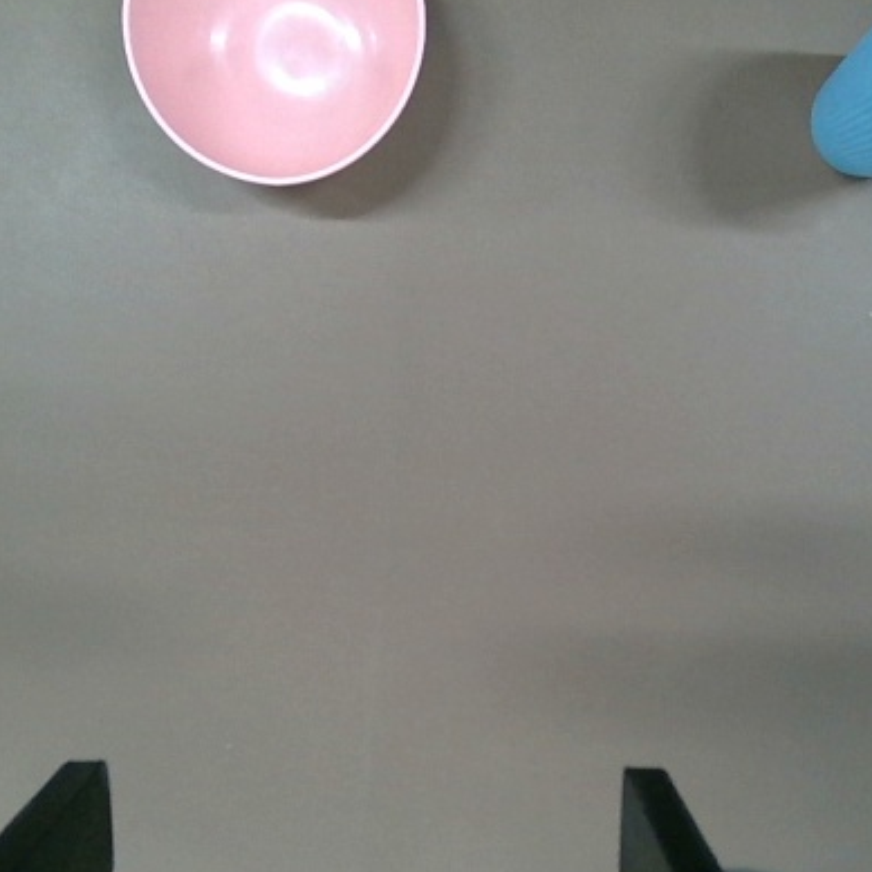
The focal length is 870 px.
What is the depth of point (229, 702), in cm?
49.8
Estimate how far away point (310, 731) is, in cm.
49.9
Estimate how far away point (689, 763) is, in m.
0.491
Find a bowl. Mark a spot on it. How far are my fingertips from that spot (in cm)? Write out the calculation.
Where the fingertips would meet: pixel (374, 785), depth ≈ 16.4 cm
Bowl: pixel (274, 41), depth ≈ 42.6 cm
Ahead = object depth - fingertip depth = 42.6 - 16.4 = 26.2 cm
Right of the fingertips ≈ -6.7 cm
Down from the fingertips ≈ -27.2 cm
Distance = √(ahead² + right² + down²) = √(26.2² + (-6.7)² + (-27.2)²) = 38.4 cm
